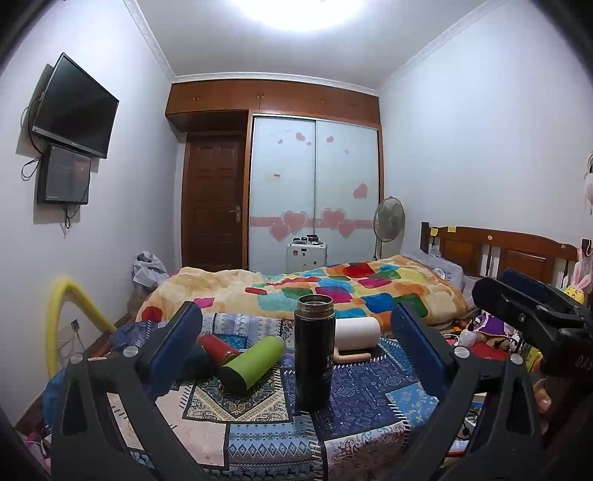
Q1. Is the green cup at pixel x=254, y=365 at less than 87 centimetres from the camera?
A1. Yes.

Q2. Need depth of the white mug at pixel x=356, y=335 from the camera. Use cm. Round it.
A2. 50

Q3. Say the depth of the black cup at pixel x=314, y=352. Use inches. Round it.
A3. 12

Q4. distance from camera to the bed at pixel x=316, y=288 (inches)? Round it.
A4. 42

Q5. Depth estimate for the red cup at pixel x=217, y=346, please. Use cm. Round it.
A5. 43

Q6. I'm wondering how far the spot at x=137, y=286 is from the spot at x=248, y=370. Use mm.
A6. 1763

